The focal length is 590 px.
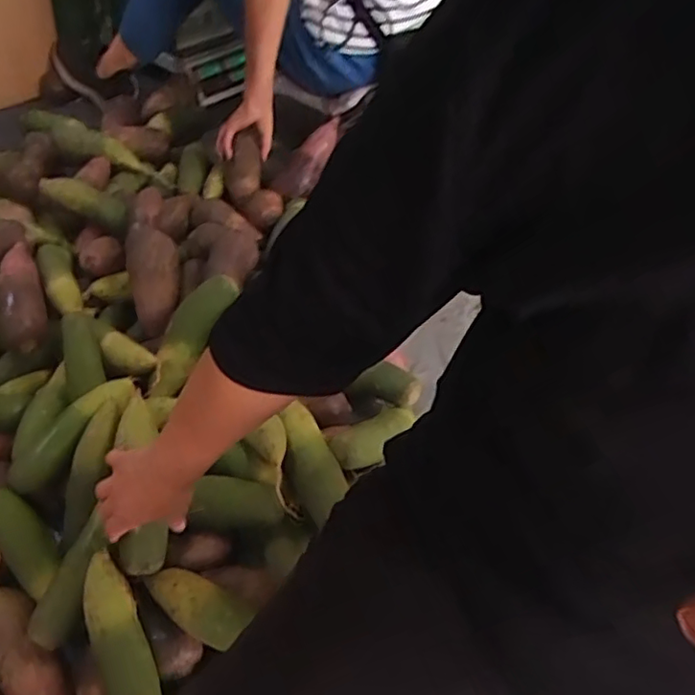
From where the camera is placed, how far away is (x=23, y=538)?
1.985 feet

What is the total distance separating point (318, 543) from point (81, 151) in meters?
1.105

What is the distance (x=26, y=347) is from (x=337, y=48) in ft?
2.483

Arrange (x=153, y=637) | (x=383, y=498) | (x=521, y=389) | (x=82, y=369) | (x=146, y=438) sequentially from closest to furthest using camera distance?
(x=521, y=389) → (x=383, y=498) → (x=153, y=637) → (x=146, y=438) → (x=82, y=369)

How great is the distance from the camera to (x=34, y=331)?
2.730ft

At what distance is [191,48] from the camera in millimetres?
1571

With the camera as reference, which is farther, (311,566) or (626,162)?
(311,566)

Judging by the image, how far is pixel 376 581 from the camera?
15.00 inches

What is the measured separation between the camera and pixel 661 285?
0.203 metres

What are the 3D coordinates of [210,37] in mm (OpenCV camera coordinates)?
(-369, -758, 1595)

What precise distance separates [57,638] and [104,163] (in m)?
0.898

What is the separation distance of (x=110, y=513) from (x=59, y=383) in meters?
0.275

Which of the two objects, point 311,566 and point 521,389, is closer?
point 521,389

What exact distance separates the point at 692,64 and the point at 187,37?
157.1cm

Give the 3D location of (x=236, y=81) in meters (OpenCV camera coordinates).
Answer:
(-0.315, -0.673, 1.651)

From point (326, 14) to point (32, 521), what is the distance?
96.4cm

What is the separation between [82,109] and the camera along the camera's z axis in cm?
152.9

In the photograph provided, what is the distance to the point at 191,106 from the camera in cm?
154.1

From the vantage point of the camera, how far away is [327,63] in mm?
1176

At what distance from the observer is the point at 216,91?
1.602 metres

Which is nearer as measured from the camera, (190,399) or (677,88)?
(677,88)

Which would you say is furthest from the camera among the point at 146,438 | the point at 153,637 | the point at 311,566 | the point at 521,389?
the point at 146,438

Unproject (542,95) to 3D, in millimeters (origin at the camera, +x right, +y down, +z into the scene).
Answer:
(54, -72, 206)
